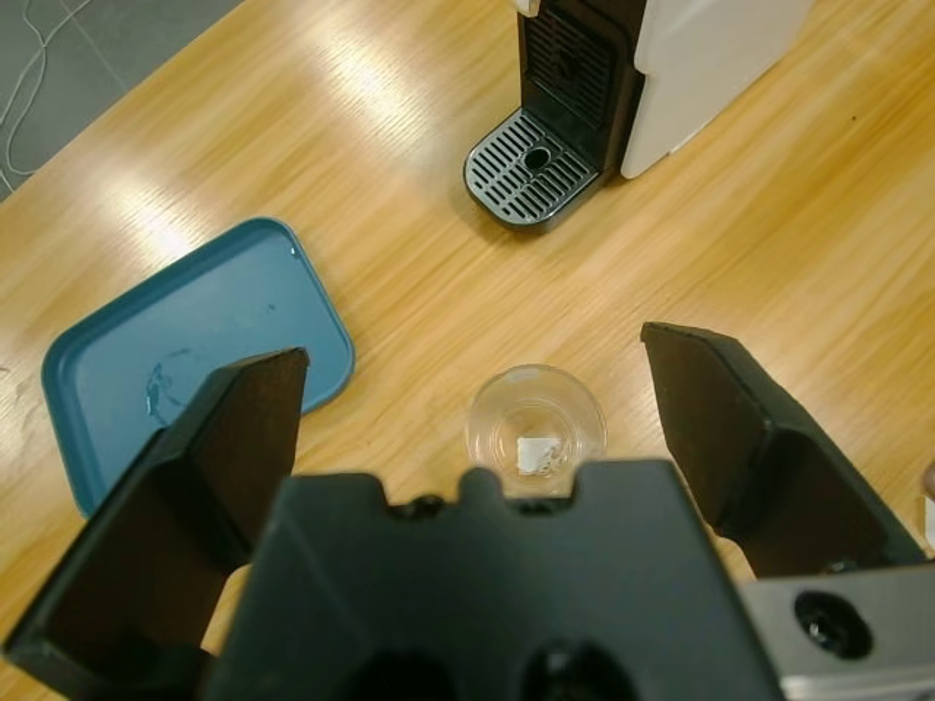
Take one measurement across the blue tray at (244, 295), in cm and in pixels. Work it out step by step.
Real size ~ 23.6 cm
Edge pixels: (55, 427), (325, 292)
Size in pixels = sqrt((325 - 55)**2 + (427 - 292)**2) = 302 px
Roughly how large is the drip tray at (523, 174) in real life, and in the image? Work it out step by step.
Real size ~ 7.4 cm
Edge pixels: (489, 209), (559, 139)
Size in pixels = sqrt((559 - 489)**2 + (209 - 139)**2) = 99 px
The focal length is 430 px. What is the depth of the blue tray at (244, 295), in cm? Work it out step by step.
Depth = focal length * real size / size in pixels = 430 * 23.6 / 302 = 33.6 cm
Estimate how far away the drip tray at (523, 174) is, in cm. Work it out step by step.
Depth = focal length * real size / size in pixels = 430 * 7.4 / 99 = 32.1 cm
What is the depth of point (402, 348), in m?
0.325
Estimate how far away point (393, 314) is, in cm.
33.2
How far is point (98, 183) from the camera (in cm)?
39.8
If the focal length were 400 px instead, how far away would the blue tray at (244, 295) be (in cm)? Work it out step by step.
Depth = focal length * real size / size in pixels = 400 * 23.6 / 302 = 31.3 cm
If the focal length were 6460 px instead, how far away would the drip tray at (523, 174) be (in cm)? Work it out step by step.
Depth = focal length * real size / size in pixels = 6460 * 7.4 / 99 = 482.9 cm
